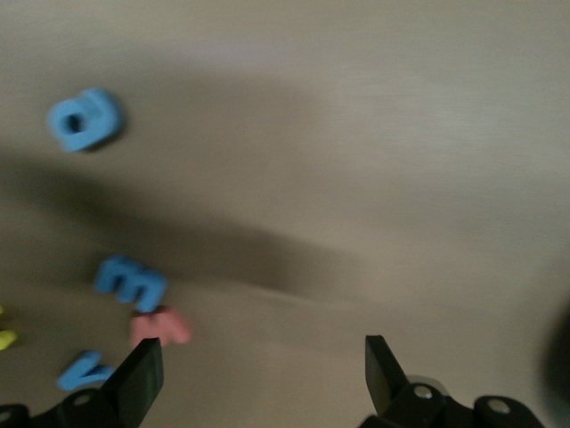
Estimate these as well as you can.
the spot at [188, 27] depth value: 0.17m
real distance the spot at [337, 289] to the spot at [492, 394]: 0.13m
the spot at [492, 394] depth (from camera): 0.23m
closer to camera (the spot at [33, 346] vs the spot at [303, 141]): The spot at [303, 141]
